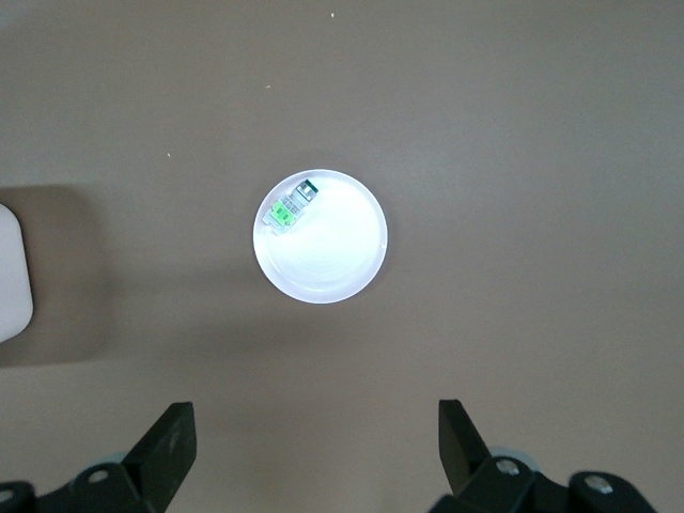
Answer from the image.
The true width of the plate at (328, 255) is 18 cm.
